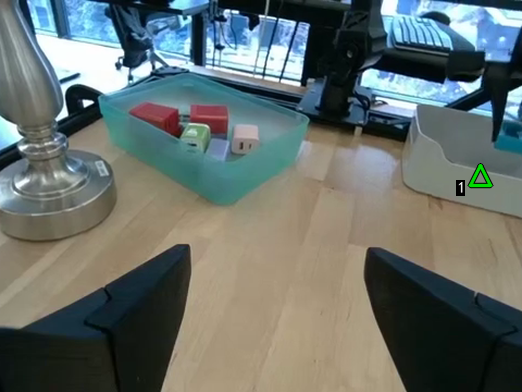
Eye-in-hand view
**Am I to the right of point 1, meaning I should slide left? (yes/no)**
No.

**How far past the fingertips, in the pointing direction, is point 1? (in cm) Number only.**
33.2

